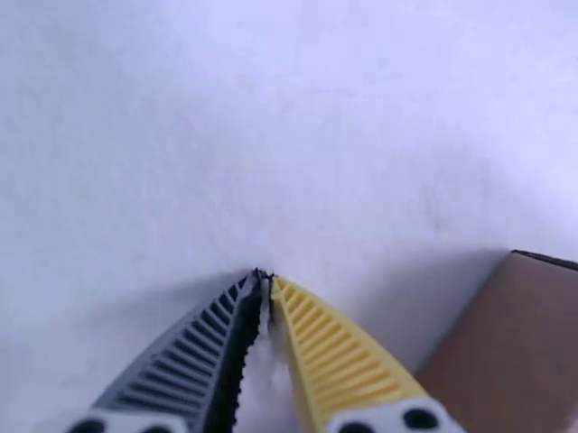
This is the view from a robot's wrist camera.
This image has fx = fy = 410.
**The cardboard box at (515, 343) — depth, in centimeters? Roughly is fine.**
Depth: 12 cm.

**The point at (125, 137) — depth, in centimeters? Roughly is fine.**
Depth: 13 cm.

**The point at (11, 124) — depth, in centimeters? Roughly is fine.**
Depth: 13 cm.

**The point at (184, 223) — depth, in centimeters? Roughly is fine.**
Depth: 14 cm.

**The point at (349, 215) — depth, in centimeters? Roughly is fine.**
Depth: 14 cm.

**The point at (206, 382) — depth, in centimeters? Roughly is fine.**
Depth: 9 cm.

